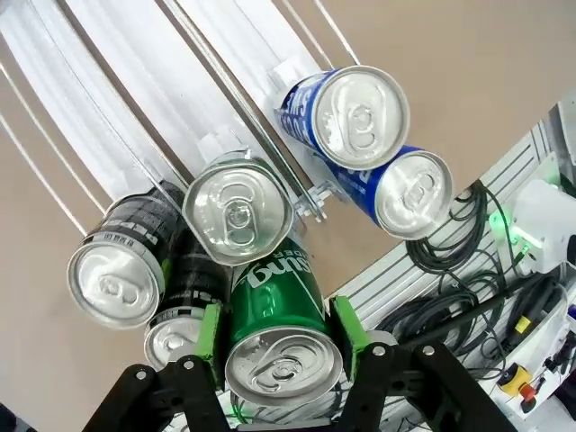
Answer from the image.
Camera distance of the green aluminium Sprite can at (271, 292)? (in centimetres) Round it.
About 14 centimetres.
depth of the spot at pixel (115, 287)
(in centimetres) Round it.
It's 15 centimetres away.
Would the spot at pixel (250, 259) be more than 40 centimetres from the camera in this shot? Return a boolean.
false
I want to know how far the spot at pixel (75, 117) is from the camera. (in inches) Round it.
That's 9 inches.
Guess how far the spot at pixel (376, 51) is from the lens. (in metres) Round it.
Roughly 0.27 metres.
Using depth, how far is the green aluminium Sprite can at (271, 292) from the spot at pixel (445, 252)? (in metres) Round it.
Around 0.50 metres, point to point.
